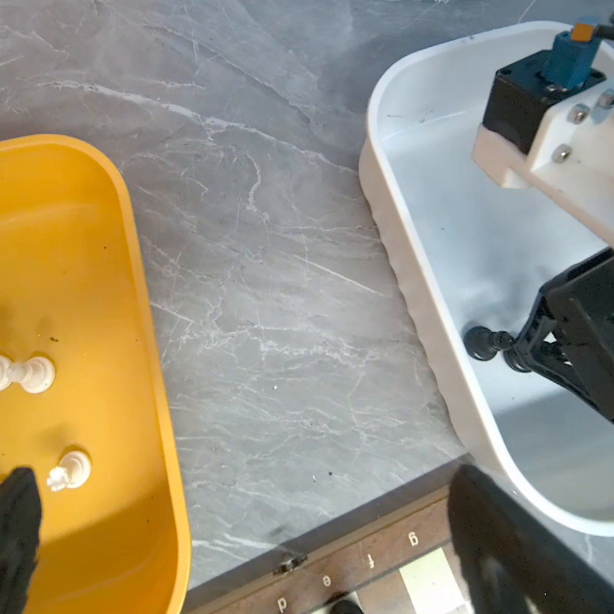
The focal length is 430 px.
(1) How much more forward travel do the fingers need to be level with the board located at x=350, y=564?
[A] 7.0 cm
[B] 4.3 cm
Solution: A
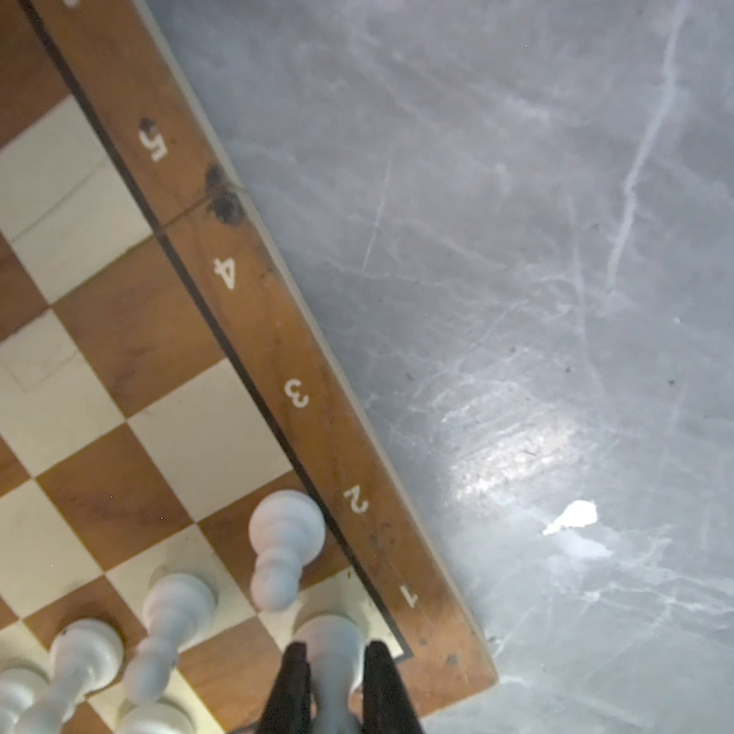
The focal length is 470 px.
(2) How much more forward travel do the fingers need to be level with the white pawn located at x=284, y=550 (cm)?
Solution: 0.6 cm
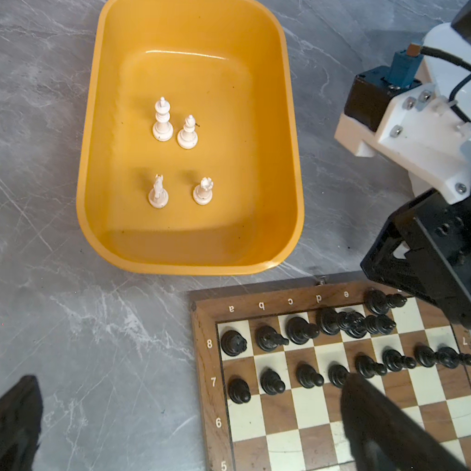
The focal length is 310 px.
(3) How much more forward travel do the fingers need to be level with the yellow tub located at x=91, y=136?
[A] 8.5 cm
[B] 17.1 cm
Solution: B
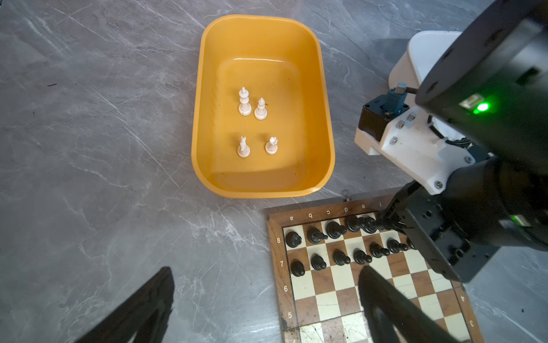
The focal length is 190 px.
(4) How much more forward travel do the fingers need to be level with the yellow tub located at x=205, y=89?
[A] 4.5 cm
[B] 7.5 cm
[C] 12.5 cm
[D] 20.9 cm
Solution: D
